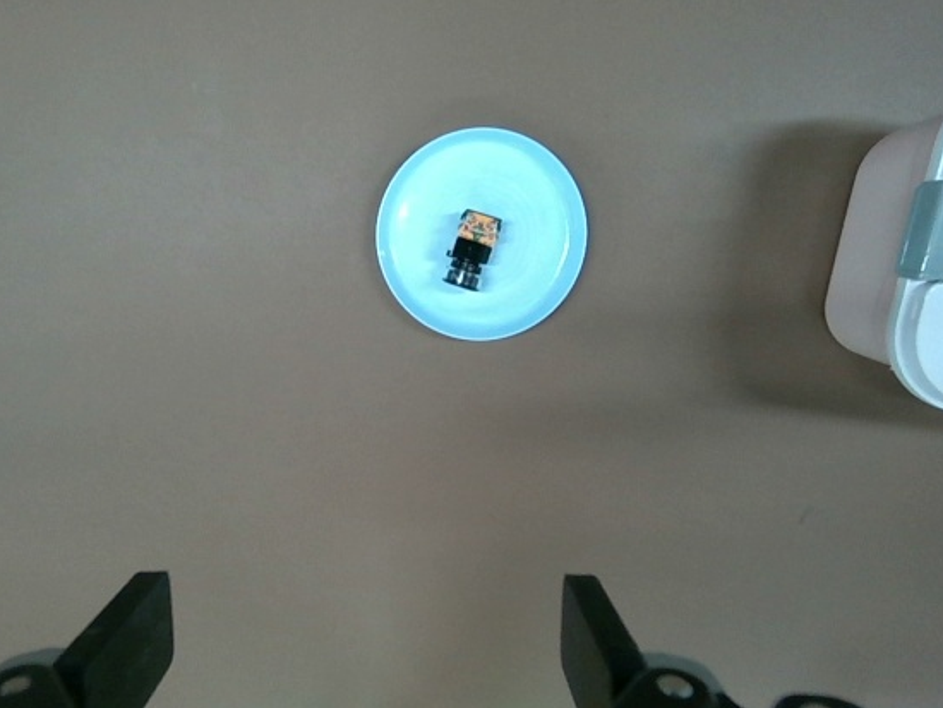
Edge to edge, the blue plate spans 7.3 in.
